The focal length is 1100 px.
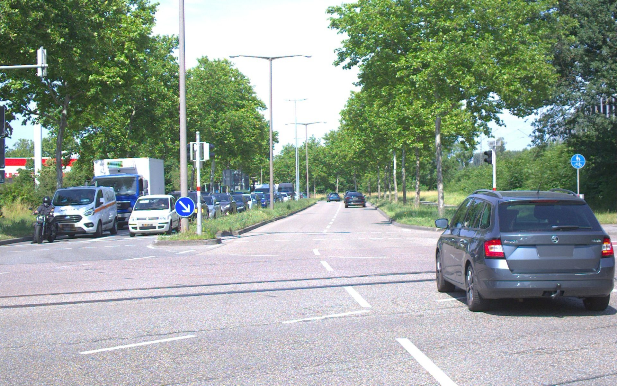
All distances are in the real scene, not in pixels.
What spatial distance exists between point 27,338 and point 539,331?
17.4 feet

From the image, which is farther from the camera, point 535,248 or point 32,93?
point 32,93

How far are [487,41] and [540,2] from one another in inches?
518

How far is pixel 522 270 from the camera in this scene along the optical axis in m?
12.0

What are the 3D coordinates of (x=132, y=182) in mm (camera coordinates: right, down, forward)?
(-8204, -285, 51907)

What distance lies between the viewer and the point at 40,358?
972 cm

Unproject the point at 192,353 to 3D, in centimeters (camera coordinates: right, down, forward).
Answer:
(-103, 149, 1003)

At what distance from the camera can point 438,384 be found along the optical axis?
8.41 m

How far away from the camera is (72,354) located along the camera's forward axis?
32.7ft

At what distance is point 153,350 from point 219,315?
3.00 meters

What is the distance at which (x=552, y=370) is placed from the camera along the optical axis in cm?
903

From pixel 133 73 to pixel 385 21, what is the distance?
1220 centimetres

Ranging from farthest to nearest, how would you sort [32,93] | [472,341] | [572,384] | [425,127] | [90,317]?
[425,127] → [32,93] → [90,317] → [472,341] → [572,384]

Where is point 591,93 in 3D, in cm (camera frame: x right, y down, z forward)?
(1364, -453, 5265)

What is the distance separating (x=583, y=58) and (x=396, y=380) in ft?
166

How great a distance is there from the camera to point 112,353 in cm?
1007

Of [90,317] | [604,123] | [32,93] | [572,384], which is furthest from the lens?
[604,123]

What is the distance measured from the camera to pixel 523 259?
11866 millimetres

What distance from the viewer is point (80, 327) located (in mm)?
12141

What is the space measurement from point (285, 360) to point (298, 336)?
155cm

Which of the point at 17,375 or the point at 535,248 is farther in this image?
the point at 535,248

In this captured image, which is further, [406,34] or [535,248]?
[406,34]

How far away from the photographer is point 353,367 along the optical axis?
30.4ft
